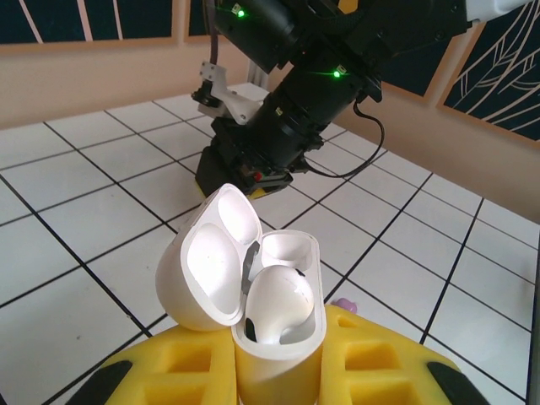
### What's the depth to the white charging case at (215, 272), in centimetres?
7.8 centimetres

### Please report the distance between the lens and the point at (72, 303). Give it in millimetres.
297 millimetres

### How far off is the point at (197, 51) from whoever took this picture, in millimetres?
708 millimetres

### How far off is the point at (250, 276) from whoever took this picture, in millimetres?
90 millimetres

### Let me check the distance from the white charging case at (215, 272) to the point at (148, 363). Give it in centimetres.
2.3 centimetres

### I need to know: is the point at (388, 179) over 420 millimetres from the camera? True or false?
true

